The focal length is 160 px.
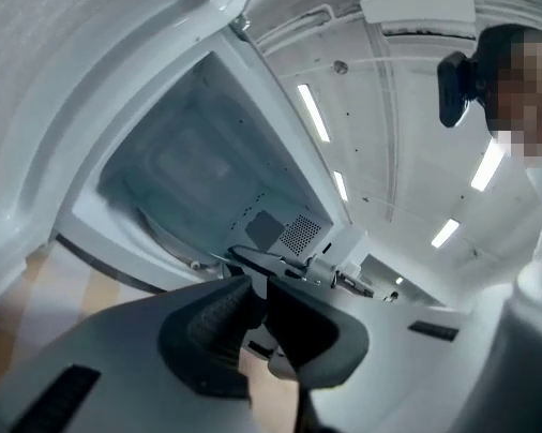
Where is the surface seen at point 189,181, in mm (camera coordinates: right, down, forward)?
(-199, -83, 359)

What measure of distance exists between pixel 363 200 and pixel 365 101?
119.12 inches

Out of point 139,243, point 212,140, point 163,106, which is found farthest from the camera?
point 212,140

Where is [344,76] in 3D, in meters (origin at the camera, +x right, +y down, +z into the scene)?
(1.304, -2.350, 2.074)

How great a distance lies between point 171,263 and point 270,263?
11.5cm

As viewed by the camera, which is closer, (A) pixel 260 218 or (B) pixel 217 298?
(B) pixel 217 298

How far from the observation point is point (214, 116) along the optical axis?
0.265 meters

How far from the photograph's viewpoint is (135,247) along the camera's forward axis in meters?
0.129

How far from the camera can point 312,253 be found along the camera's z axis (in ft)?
0.865

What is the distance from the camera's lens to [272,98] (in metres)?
0.125

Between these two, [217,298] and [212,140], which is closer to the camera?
[217,298]

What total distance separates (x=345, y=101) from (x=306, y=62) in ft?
3.439

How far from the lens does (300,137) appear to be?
0.519 ft

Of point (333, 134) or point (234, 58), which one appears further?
point (333, 134)

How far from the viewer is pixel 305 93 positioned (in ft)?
7.135

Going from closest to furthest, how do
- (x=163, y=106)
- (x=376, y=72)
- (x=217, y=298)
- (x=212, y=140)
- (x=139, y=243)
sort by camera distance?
(x=217, y=298) → (x=139, y=243) → (x=163, y=106) → (x=212, y=140) → (x=376, y=72)

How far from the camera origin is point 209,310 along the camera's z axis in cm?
6.8

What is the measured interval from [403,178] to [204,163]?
3.955 meters

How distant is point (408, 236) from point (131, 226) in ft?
18.763

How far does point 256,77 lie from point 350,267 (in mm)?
314

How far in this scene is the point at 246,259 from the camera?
7.91 inches

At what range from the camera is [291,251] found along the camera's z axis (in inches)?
11.29

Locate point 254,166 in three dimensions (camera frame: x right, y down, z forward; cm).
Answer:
(-4.1, -12.3, 38.5)
